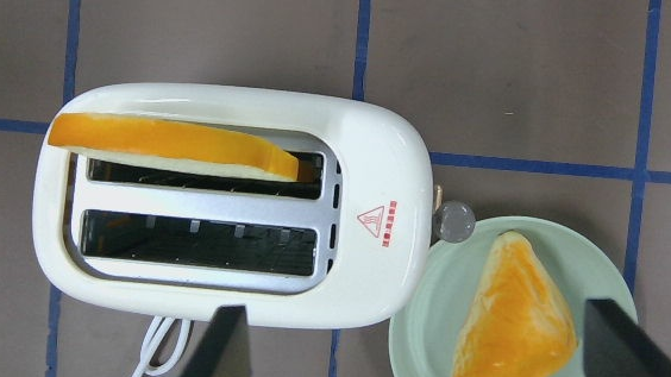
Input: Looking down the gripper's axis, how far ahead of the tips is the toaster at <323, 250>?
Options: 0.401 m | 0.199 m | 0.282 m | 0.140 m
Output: 0.140 m
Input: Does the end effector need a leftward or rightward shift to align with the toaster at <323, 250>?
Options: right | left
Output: left
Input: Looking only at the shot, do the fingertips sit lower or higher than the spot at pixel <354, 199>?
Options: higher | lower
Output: lower
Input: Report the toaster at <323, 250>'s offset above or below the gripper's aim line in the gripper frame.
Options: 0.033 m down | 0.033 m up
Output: 0.033 m down
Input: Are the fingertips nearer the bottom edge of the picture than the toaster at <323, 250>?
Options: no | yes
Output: yes
